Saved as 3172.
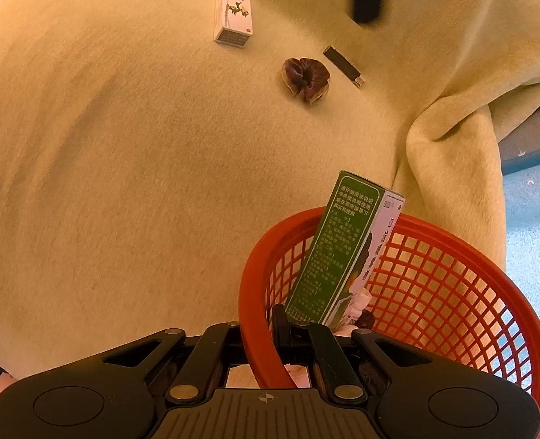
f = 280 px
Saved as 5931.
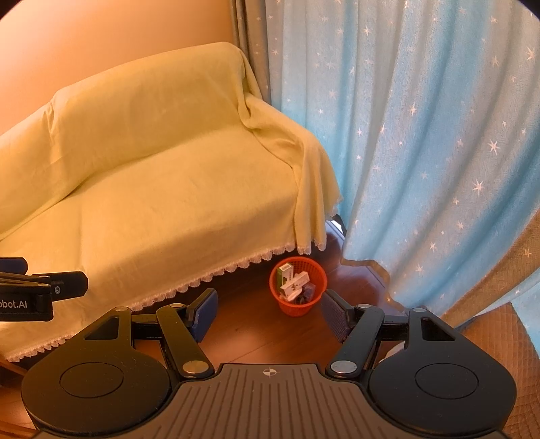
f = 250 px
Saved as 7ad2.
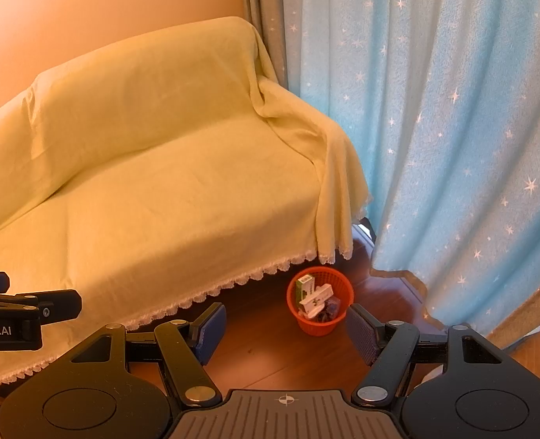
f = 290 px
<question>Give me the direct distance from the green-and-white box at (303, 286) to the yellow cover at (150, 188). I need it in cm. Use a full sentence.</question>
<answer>From the green-and-white box at (303, 286) to the yellow cover at (150, 188) it is 58.6 centimeters.</answer>
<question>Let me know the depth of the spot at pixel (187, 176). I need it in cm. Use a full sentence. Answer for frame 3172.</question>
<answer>The camera sees the spot at pixel (187, 176) at a depth of 22.8 centimeters.</answer>
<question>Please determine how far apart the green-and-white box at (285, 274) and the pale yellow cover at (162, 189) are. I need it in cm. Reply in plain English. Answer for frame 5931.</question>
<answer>Straight-line distance, the green-and-white box at (285, 274) to the pale yellow cover at (162, 189): 55.5 centimeters.</answer>
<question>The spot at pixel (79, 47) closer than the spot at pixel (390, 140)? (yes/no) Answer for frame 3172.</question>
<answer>Yes</answer>
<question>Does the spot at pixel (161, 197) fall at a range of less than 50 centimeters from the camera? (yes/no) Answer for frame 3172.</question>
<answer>Yes</answer>
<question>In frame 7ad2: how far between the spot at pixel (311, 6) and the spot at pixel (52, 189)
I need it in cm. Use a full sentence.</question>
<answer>The actual distance between the spot at pixel (311, 6) and the spot at pixel (52, 189) is close to 107.8 centimeters.</answer>
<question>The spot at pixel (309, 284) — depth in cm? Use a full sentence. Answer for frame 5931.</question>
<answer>As far as I can tell, the spot at pixel (309, 284) is 98.0 centimeters from the camera.</answer>
